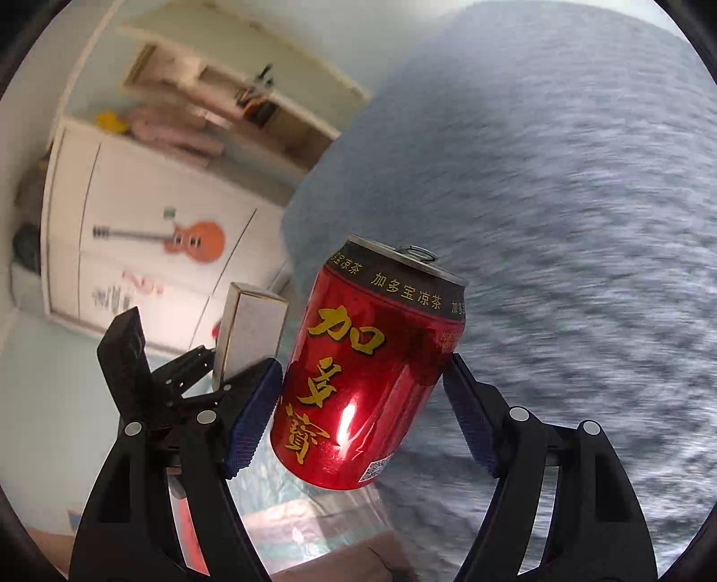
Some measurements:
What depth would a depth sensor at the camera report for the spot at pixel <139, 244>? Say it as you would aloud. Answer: One thousand four hundred fifteen millimetres
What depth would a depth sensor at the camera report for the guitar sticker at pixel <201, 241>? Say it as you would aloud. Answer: One thousand six hundred twenty-four millimetres
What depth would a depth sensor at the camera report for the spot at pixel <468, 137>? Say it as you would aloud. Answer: Two hundred thirty-three millimetres
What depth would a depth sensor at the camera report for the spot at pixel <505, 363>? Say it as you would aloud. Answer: One hundred sixty-seven millimetres
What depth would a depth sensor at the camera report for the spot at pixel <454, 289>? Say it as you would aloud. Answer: Ninety-two millimetres
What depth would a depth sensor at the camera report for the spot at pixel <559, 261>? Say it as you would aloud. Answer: One hundred fifty-four millimetres
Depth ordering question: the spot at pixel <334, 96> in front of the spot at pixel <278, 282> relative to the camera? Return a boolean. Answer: True
